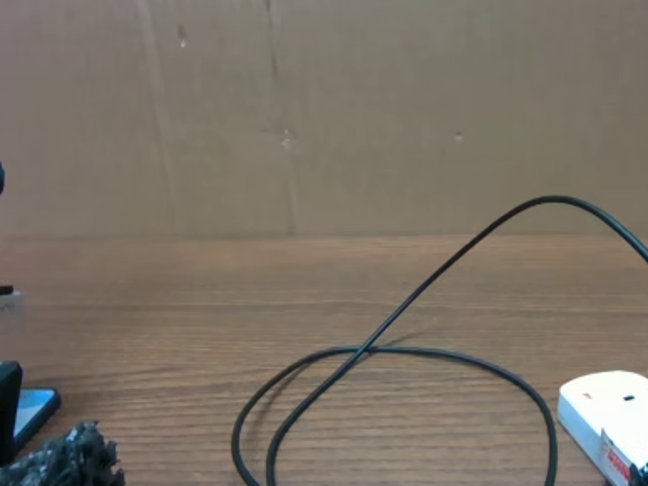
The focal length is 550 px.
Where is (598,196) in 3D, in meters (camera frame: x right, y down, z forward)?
(0.304, -0.051, 0.571)

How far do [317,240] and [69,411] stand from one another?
1.041 feet

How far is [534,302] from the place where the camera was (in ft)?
1.539

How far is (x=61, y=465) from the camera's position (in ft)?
0.269

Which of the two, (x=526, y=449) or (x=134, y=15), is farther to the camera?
(x=134, y=15)

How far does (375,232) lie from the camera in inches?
25.32

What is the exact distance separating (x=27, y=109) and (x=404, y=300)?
0.502 m

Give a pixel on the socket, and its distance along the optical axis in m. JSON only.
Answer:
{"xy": [643, 419], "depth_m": 0.255}

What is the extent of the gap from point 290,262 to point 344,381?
0.217 m

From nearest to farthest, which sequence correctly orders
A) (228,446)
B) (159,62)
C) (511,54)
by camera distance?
(228,446), (511,54), (159,62)

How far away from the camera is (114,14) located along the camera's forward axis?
0.606m

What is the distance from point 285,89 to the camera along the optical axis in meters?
0.599

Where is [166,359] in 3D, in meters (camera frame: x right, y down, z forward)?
(-0.125, 0.094, 0.452)

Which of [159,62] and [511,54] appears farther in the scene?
[159,62]

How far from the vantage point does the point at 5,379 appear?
12.67 inches

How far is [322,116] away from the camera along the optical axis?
60.3 cm

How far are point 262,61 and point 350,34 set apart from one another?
0.100 metres

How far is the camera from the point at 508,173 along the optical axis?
0.583 m
